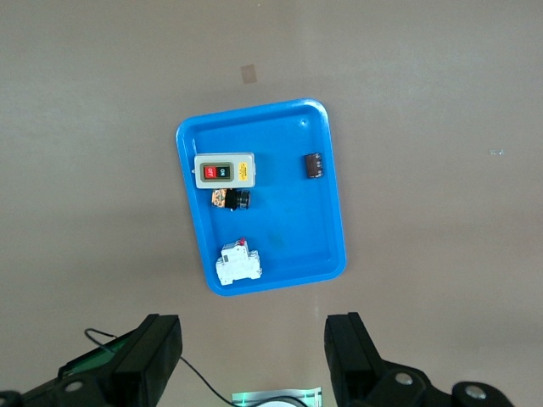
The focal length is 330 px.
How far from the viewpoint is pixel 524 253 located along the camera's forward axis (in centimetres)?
64.9

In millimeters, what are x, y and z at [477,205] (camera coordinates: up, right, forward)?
(3, 390, 627)

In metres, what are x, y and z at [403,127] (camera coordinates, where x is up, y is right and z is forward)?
(0.144, 0.234, 0.594)

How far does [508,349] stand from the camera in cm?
69.2

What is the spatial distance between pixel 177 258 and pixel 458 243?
1.802 feet

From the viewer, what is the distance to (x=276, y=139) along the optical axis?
1.945 ft

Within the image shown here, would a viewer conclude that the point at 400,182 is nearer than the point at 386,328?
Yes

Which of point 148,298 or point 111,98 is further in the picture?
point 148,298

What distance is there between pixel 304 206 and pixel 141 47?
39.7cm

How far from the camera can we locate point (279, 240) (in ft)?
2.073

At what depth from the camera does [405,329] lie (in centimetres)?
67.7

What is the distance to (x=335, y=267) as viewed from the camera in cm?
61.7

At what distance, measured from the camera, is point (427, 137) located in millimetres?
599

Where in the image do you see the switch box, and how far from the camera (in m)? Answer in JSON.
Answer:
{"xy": [223, 170], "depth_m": 0.550}

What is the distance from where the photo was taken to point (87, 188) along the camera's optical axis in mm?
604

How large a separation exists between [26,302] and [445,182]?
847 mm

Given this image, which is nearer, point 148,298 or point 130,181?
point 130,181

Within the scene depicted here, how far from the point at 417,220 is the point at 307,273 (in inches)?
9.20
